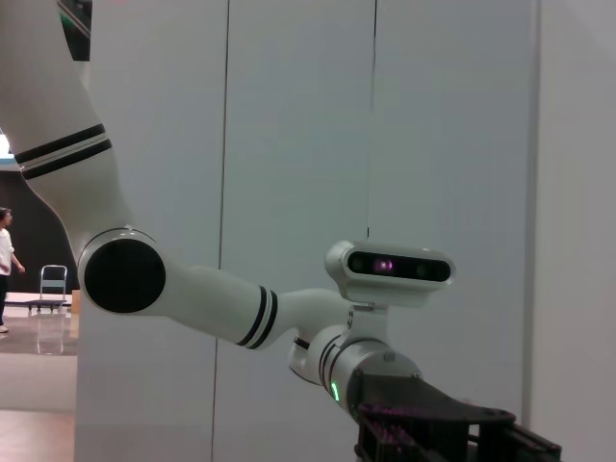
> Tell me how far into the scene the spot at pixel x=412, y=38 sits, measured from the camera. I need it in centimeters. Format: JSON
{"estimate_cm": 131.9}
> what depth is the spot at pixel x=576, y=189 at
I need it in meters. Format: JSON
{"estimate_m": 1.055}
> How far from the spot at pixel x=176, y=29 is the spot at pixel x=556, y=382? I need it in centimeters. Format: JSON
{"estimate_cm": 117.3}
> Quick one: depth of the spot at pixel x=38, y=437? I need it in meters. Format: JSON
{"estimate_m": 3.671}
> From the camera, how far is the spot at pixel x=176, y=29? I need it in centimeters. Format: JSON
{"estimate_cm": 144.3}
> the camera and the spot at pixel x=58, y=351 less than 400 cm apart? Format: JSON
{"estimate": false}
